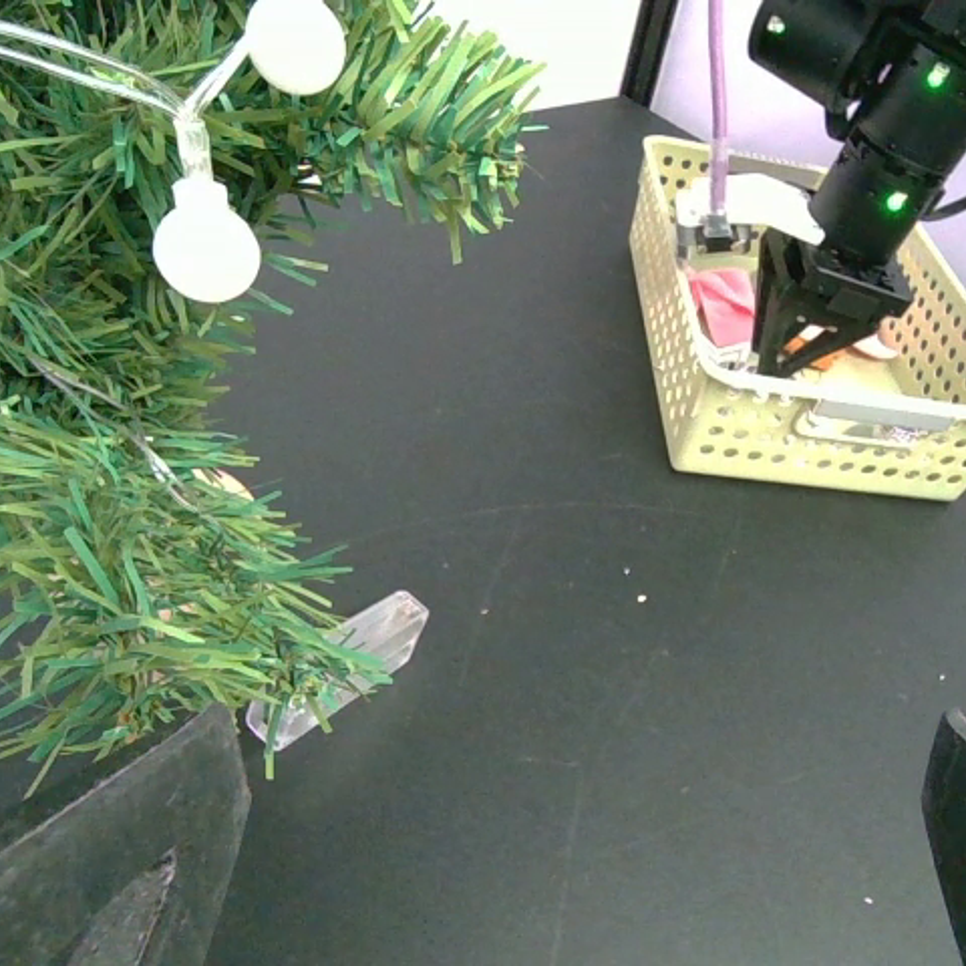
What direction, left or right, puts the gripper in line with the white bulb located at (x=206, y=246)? left
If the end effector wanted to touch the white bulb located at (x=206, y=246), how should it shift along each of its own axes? left: 6.1 cm, then up: 5.2 cm, then forward: 5.5 cm
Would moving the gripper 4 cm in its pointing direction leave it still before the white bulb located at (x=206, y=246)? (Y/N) Y
